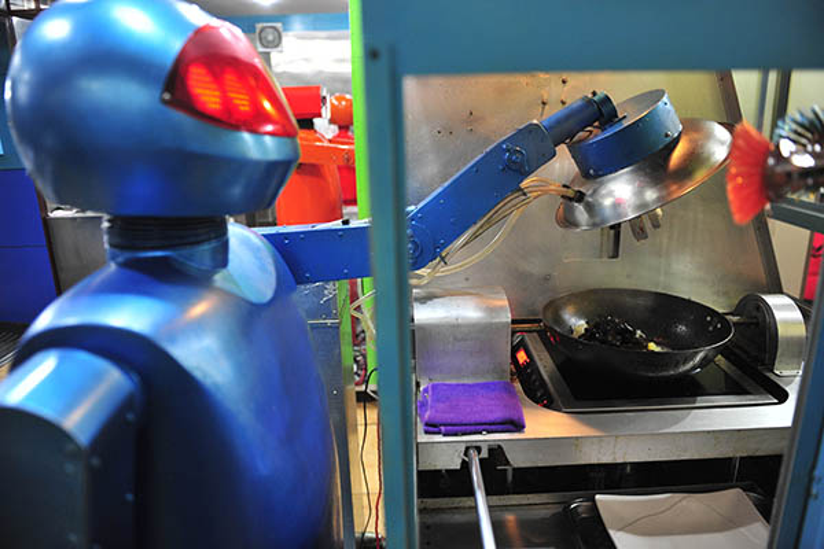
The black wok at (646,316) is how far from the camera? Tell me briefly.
The camera is 136.1 cm from the black wok at (646,316).

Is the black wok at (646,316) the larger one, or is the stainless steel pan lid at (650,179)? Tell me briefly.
The black wok is the larger one.

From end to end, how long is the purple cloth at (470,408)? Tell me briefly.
Maybe 18.2 cm.

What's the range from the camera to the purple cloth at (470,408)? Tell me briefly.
Estimated at 111.4 cm.

